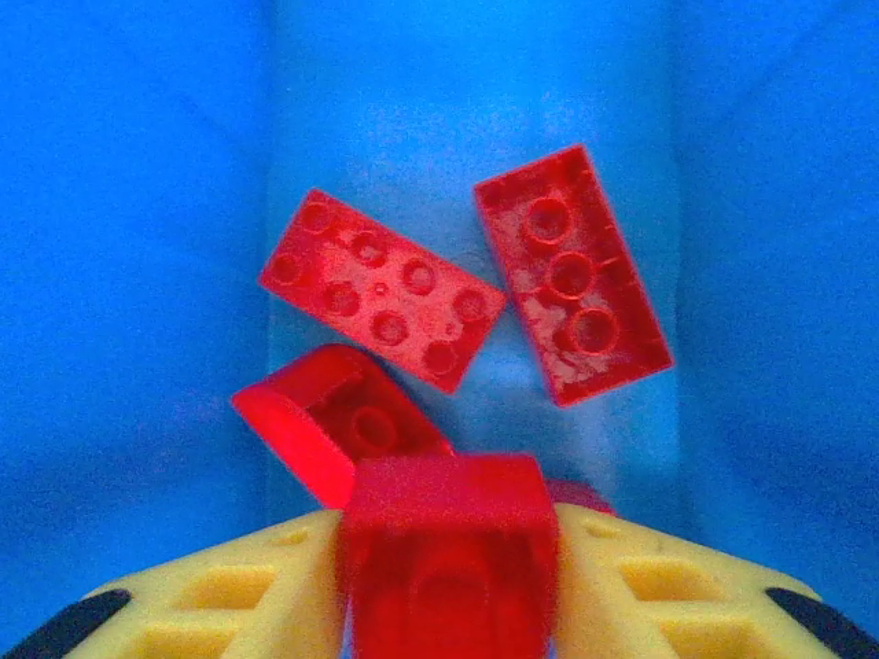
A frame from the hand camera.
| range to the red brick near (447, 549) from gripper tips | 14 millimetres |
